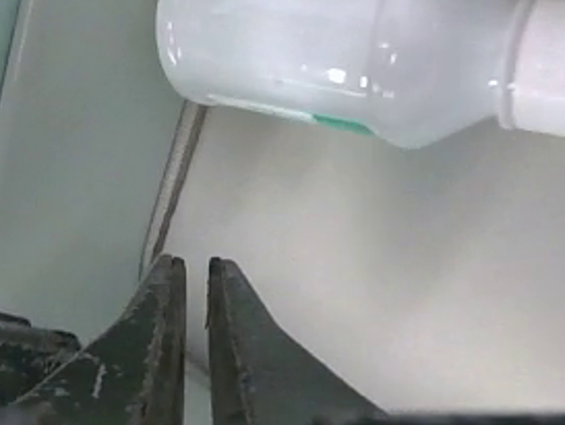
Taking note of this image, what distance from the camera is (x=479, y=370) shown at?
21.1 cm

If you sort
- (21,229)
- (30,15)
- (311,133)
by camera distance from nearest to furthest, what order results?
(30,15)
(21,229)
(311,133)

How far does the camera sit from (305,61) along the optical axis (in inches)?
6.88

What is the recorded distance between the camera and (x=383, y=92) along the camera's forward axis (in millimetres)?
168

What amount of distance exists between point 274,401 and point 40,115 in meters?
0.122

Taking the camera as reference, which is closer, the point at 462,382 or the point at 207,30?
the point at 207,30

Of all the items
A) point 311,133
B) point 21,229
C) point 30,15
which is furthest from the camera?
point 311,133

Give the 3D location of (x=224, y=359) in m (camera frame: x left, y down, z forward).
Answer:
(0.007, 0.017, 0.097)

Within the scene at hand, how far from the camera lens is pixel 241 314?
0.111 m

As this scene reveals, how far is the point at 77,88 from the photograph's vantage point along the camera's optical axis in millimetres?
189

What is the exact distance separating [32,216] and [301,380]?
124 millimetres

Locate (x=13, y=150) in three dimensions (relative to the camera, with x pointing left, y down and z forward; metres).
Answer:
(0.062, -0.014, 0.181)

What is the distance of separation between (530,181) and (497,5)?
0.160 feet

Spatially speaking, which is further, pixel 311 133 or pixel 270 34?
pixel 311 133

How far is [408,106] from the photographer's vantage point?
167 millimetres

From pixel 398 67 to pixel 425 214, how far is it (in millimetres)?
55

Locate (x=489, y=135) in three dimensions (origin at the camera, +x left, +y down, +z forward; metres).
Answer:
(-0.050, -0.019, 0.201)

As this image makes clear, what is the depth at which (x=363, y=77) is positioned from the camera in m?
0.170

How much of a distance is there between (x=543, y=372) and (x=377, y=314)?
0.043 metres

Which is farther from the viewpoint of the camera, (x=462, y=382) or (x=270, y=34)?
(x=462, y=382)

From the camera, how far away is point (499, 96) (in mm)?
159

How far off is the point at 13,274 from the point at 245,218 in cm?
7.0

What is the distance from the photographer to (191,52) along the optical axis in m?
0.189
